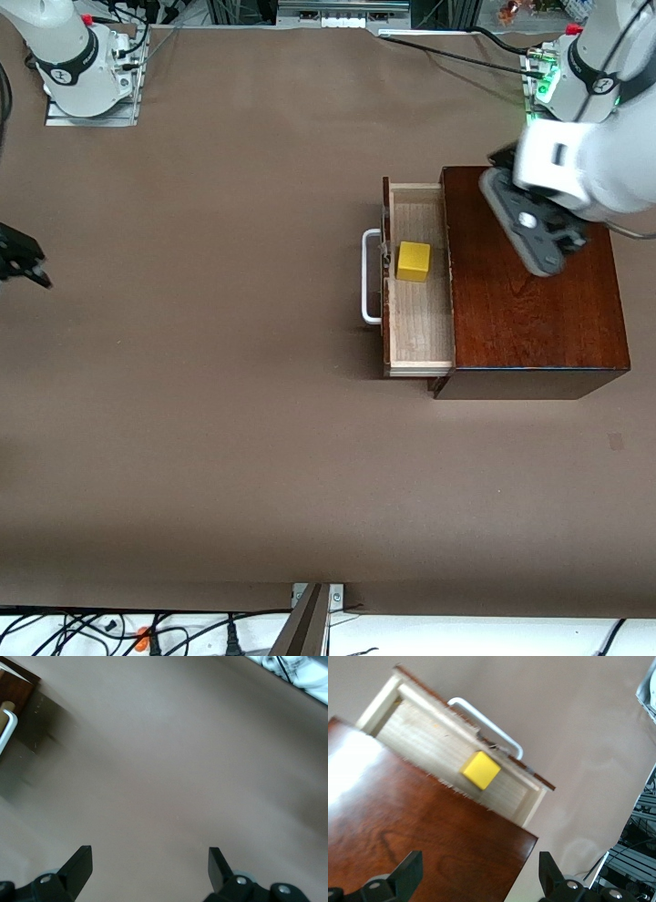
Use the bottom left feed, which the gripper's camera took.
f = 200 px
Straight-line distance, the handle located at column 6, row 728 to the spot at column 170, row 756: 15.8 in.
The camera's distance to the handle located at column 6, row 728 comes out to 18.2 in.
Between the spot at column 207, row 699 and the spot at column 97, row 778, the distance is 15.0 in.
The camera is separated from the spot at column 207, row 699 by 20.8 in.
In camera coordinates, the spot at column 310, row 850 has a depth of 20.1 in.
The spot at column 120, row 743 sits 22.5 in from the camera.
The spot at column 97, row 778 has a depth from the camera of 23.2 in.
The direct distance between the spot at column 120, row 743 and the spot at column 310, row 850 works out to 23.1 in.
